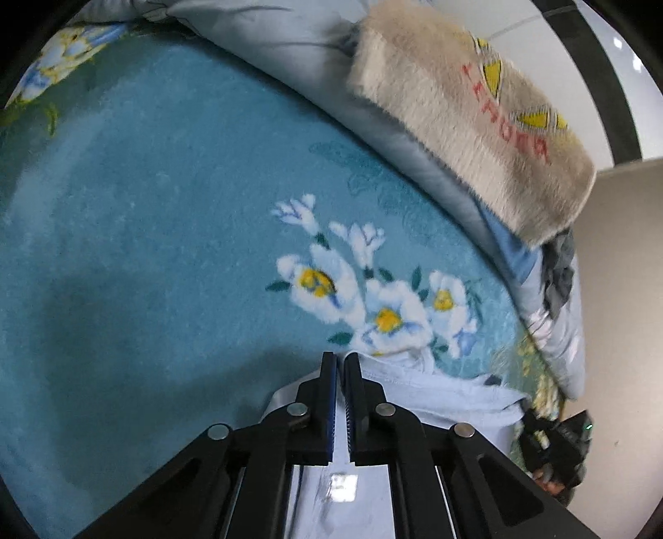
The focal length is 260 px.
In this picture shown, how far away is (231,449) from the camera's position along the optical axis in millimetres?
60

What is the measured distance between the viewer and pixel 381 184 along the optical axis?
0.204 meters

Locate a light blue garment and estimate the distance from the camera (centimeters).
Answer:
[447,398], 19.3 centimeters

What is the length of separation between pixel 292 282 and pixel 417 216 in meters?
0.142

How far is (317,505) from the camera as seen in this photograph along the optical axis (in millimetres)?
131

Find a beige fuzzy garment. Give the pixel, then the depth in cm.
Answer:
[468,120], 17.0 cm

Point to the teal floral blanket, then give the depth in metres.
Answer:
(145,232), 0.108 metres

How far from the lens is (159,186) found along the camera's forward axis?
11.2cm

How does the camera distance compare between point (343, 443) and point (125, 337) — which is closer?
point (125, 337)

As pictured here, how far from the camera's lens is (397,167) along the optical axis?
209 millimetres

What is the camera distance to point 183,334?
0.379 ft

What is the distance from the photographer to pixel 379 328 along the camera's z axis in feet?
0.612

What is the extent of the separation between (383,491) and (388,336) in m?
0.130

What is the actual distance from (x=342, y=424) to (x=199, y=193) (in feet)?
0.544

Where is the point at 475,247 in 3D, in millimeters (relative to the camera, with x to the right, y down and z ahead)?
(178, -53, 281)

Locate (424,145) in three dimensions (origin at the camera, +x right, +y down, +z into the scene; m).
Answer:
(0.078, -0.123, 0.183)

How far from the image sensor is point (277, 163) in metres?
0.154

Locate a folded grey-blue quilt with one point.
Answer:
[290,46]

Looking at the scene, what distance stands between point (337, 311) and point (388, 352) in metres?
0.055

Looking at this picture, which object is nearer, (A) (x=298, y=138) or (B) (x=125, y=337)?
(B) (x=125, y=337)

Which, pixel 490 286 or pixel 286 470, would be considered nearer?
pixel 286 470
